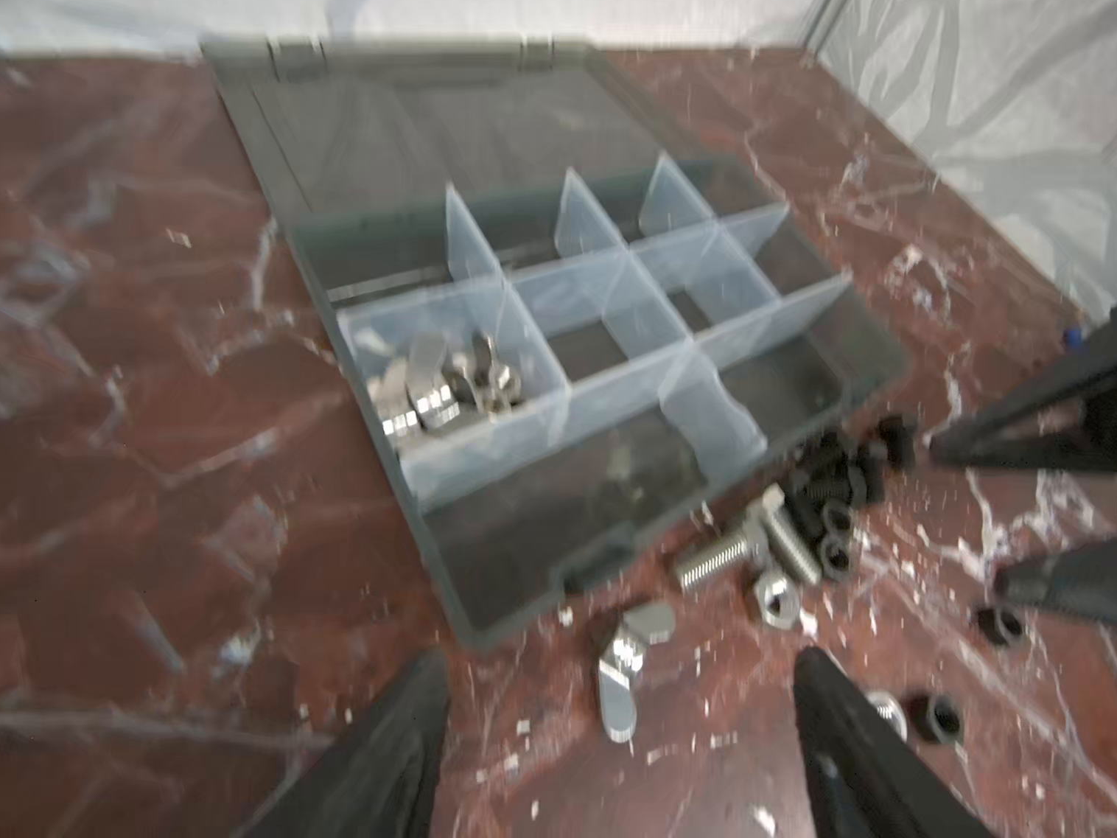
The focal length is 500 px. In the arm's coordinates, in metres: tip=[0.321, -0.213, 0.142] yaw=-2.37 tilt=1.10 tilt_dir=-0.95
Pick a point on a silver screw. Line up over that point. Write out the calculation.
Silver screw: at (740, 545)
Where the gripper would land: (528, 729)
Error right in the picture ≈ 0.096 m
Error up in the picture ≈ 0.073 m
Picture right, in the arm's axes = (cos(yaw), sin(yaw)) = (cos(-2.37), sin(-2.37)) = (-0.717, -0.697)
Picture up, in the arm's axes = (-sin(yaw), cos(yaw)) = (0.697, -0.717)
Move = error right · picture right + error up · picture up = 0.096 · (-0.717, -0.697) + 0.073 · (0.697, -0.717) = (-0.018, -0.119) m
Goal = tip + move = (0.321, -0.213) + (-0.018, -0.119) = (0.303, -0.332) m
Length of the move = √((-0.018)² + (-0.119)²) = 0.120 m
Lined up to begin with (within 0.02 m)? 0.120 ≥ 0.02, so no
